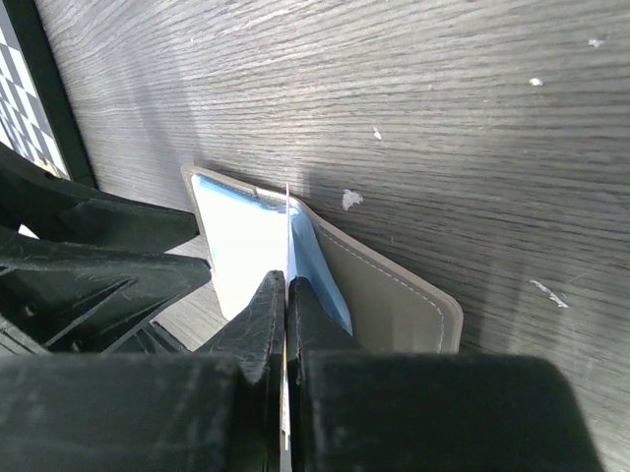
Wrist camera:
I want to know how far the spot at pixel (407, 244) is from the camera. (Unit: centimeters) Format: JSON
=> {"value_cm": 13.5}
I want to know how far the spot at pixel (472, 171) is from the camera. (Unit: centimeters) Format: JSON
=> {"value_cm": 10.8}
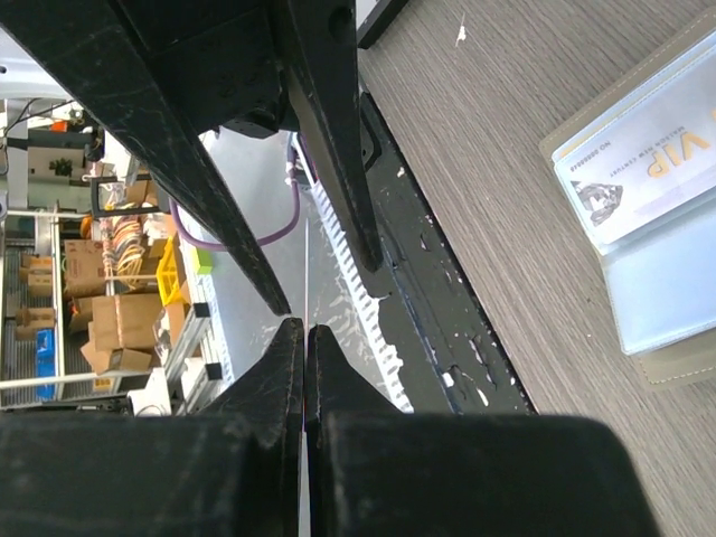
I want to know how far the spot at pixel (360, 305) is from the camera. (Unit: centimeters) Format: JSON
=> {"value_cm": 47.4}
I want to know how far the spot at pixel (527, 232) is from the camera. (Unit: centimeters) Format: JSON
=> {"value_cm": 32.8}
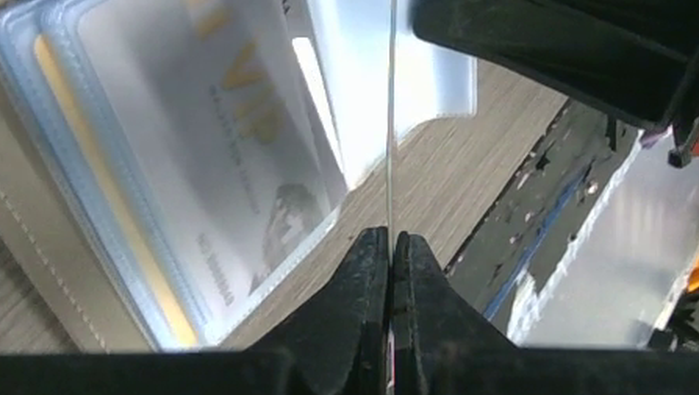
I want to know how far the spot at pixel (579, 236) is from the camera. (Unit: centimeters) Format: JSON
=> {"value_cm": 42.6}
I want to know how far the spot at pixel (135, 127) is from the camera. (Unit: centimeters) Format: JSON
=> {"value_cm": 13.9}
